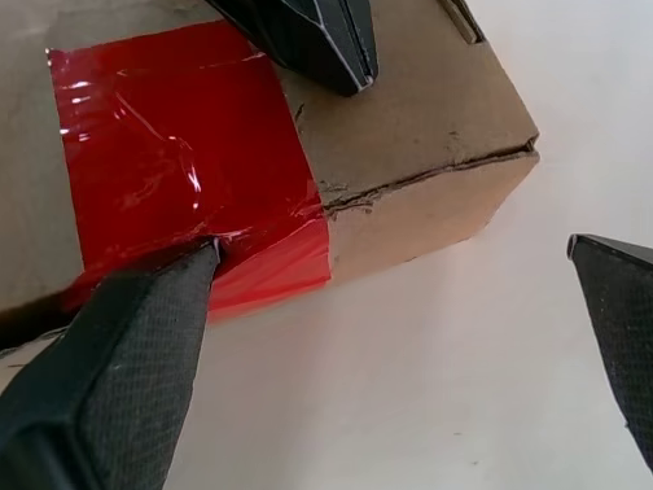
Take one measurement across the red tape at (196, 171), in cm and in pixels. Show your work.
True span ≈ 4.7 cm
Endpoints: (70, 180), (307, 164)
Apparent span = √((307 - 70)² + (180 - 164)²) = 238 px
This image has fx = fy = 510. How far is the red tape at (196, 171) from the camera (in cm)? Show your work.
Depth = focal length · true span / apparent span = 510 · 4.7 / 238 = 10.1 cm
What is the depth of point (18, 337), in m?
0.094
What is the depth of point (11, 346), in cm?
9.5
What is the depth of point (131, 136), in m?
0.105
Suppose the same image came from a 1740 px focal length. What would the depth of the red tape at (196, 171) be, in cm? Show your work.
Depth = focal length · true span / apparent span = 1740 · 4.7 / 238 = 34.4 cm
